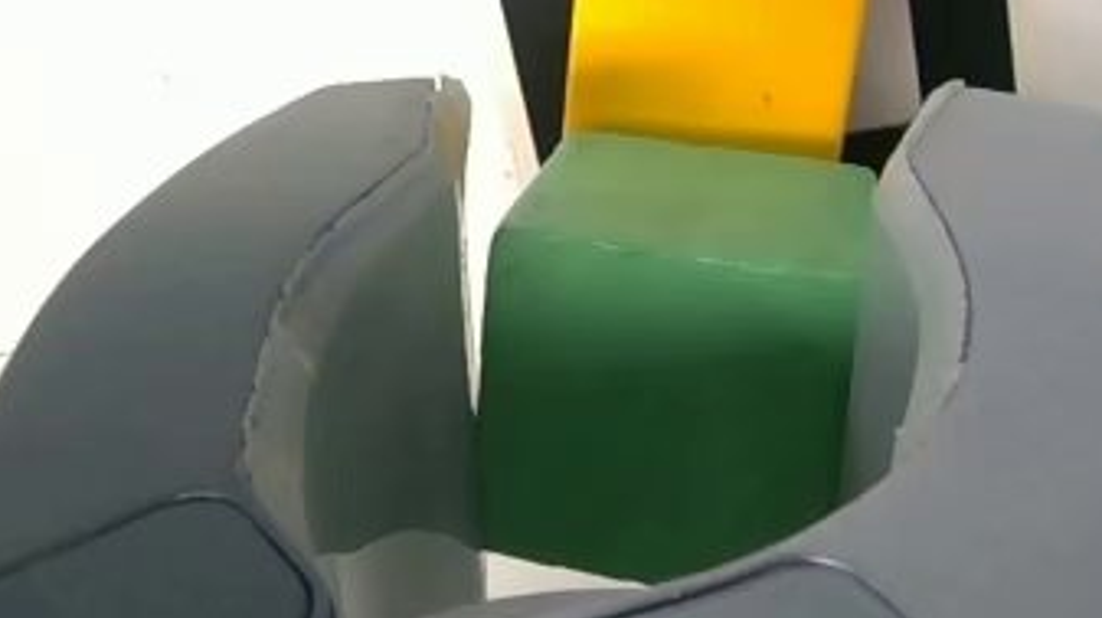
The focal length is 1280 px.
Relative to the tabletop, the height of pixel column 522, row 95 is 0.000 metres.
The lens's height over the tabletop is 0.259 metres.
